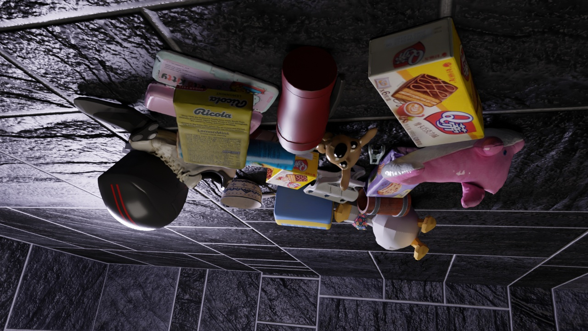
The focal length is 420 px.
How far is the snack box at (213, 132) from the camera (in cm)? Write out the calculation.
Edges: (213, 89), (213, 166)
Actual span ≈ 13.1 cm
Span in the image = 166 - 89 = 77 px
Depth = focal length × actual span / span in the image = 420 × 13.1 / 77 = 71.5 cm
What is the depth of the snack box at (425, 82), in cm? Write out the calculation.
Edges: (408, 29), (442, 144)
Actual span ≈ 17.5 cm
Span in the image = √((442 - 408)² + (144 - 29)²) = 120 px
Depth = focal length × actual span / span in the image = 420 × 17.5 / 120 = 61.2 cm
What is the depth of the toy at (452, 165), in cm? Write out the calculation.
Edges: (386, 179), (523, 138)
Actual span ≈ 25.0 cm
Span in the image = √((523 - 386)² + (179 - 138)²) = 143 px
Depth = focal length × actual span / span in the image = 420 × 25.0 / 143 = 73.4 cm
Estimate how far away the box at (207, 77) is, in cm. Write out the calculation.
Edges: (152, 71), (272, 104)
Actual span ≈ 21.1 cm
Span in the image = √((272 - 152)² + (104 - 71)²) = 124 px
Depth = focal length × actual span / span in the image = 420 × 21.1 / 124 = 71.5 cm
